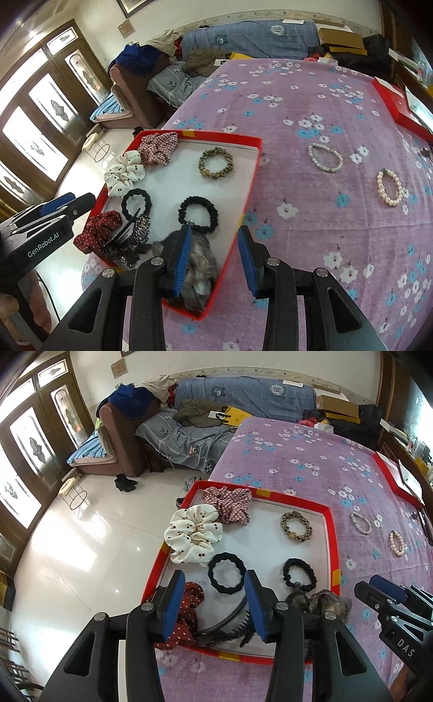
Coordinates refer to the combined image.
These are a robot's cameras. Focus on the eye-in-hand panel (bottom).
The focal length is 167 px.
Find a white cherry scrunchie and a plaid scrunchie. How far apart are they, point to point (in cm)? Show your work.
White cherry scrunchie: pixel (192, 537), depth ≈ 23.2 cm
Plaid scrunchie: pixel (230, 504), depth ≈ 25.5 cm
Offset across the image ≈ 7.4 cm
Depth offset = 25.5 - 23.2 = 2.3 cm
Total distance = √(offset across the image² + depth offset²) = √(7.4² + 2.3²) = 7.7 cm
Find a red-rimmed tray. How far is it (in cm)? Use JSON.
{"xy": [331, 540], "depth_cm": 23.6}
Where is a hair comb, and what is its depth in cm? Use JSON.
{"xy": [222, 635], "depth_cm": 16.3}
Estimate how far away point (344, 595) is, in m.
0.198
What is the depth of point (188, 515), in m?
0.243
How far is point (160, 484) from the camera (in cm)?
155.1
